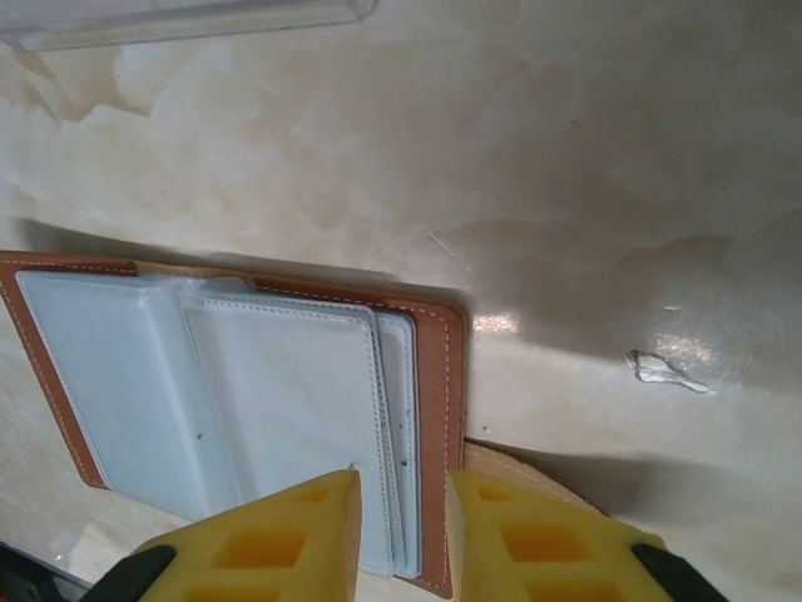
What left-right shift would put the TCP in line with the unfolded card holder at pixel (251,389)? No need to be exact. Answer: Left by 4 centimetres.
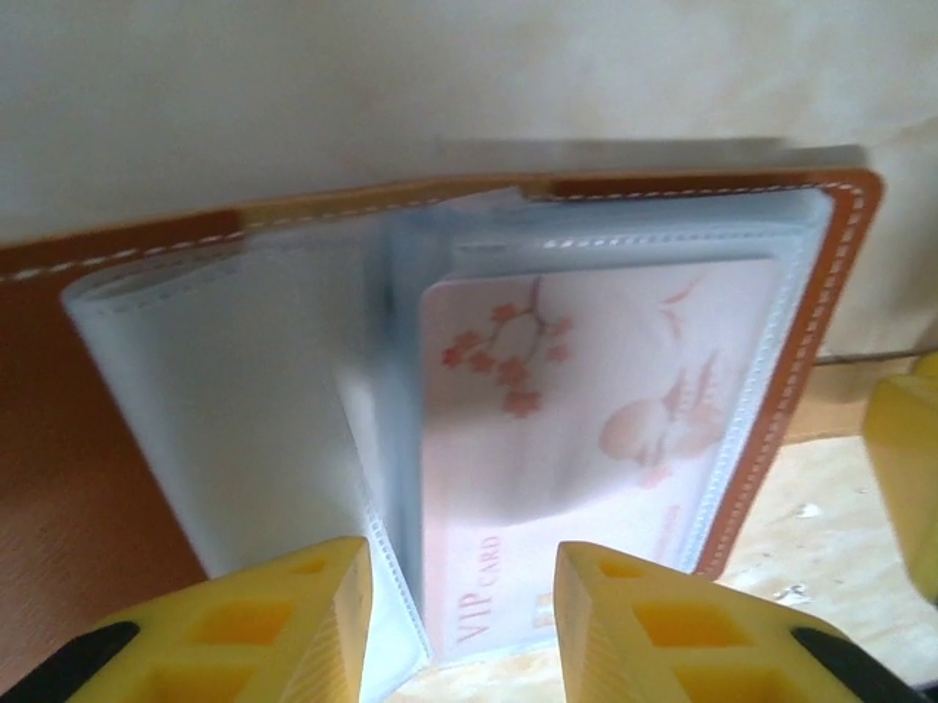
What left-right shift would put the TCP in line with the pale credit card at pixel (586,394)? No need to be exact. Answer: Right by 2 centimetres.
